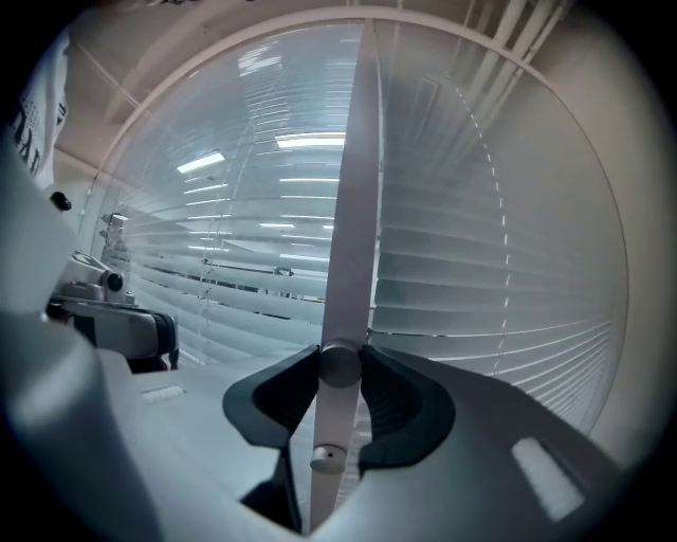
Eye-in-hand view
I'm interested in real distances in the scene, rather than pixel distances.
[request] Report the point-to-point distance between the spot at (400, 235) and the spot at (379, 397). Tell me briefly.
[reply] Straight line: 0.129 m.
[request] How far apart are the spot at (352, 125) and the spot at (347, 348) in real space, point to point? Tell me briefly.
[reply] About 0.190 m.
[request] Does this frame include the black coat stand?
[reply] no
